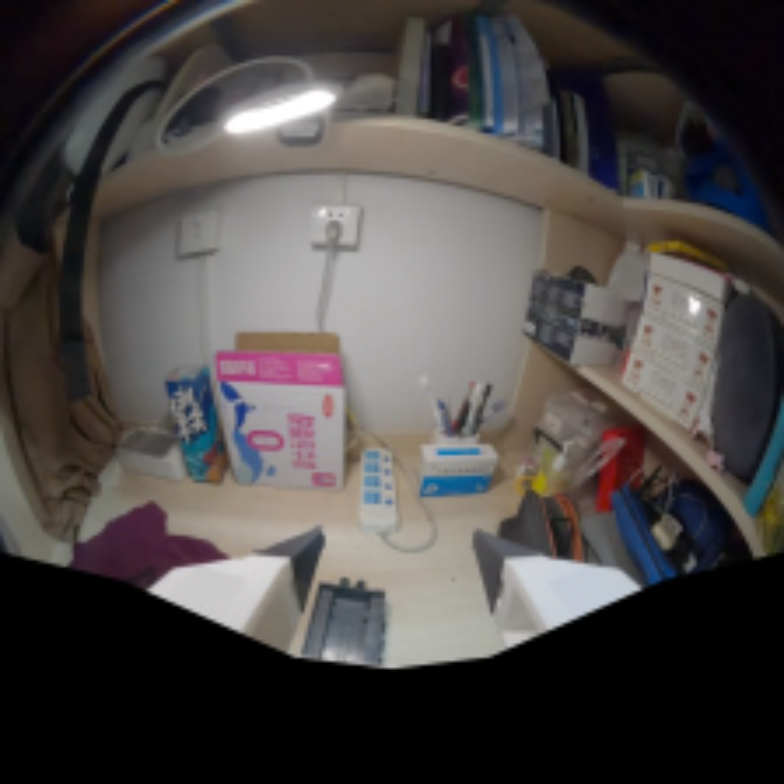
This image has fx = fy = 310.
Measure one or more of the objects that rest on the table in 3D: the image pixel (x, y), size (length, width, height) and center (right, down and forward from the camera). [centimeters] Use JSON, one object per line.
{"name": "white power strip", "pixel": [379, 512], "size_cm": [20.3, 5.8, 3.4], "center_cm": [-2.8, 18.4, 56.4]}

